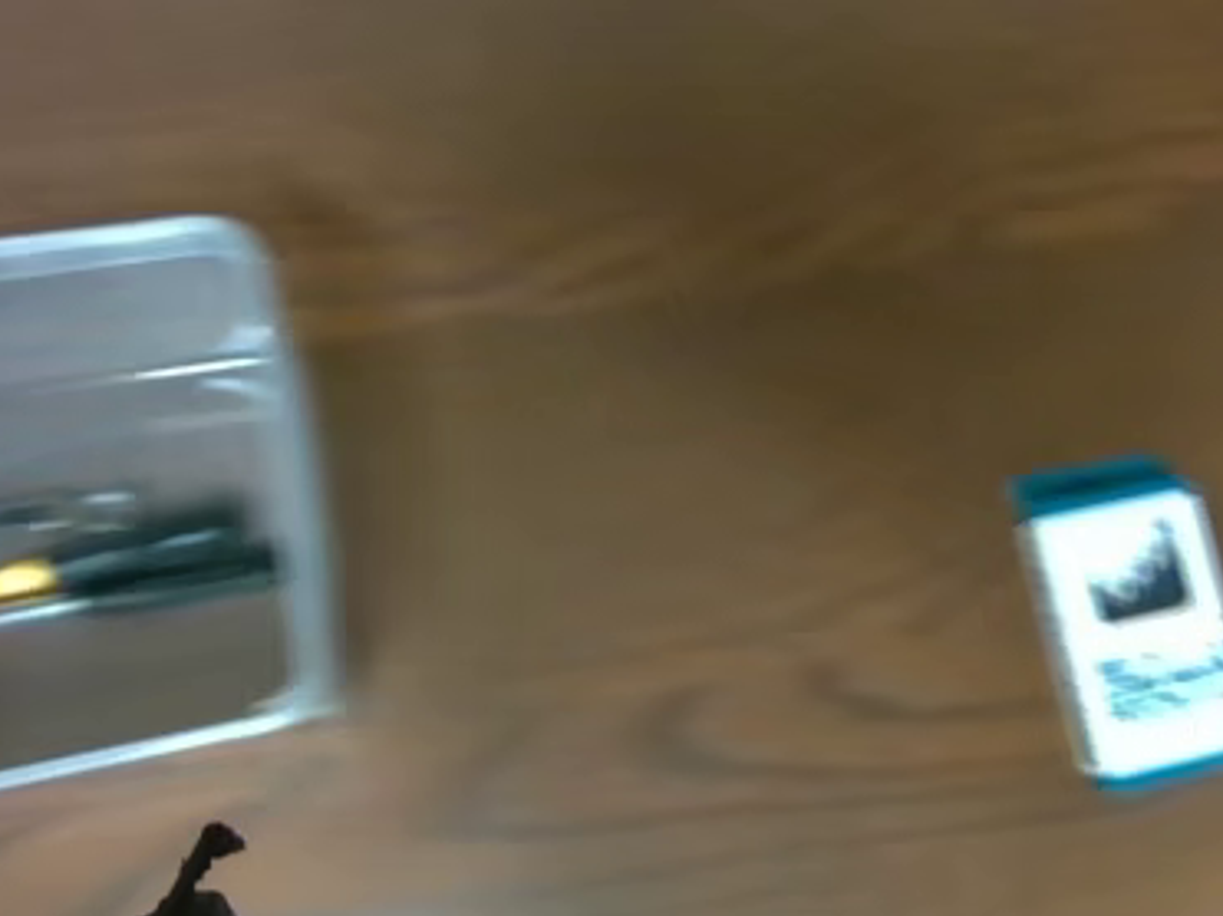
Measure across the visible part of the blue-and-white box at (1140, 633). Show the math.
Real size ≈ 14.7 cm
Endpoints: (1095, 465), (1179, 773)
Apparent size = sqrt((1179 - 1095)^2 + (773 - 465)^2) = 319 px
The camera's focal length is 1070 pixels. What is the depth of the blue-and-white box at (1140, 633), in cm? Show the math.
Distance from the camera = focal length * real size / apparent size = 1070 * 14.7 / 319 = 49.3 cm
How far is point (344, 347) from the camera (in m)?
0.471
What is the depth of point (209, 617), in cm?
44.3
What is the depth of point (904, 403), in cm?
50.2
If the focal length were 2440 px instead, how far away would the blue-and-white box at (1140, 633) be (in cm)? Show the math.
Distance from the camera = focal length * real size / apparent size = 2440 * 14.7 / 319 = 112.4 cm
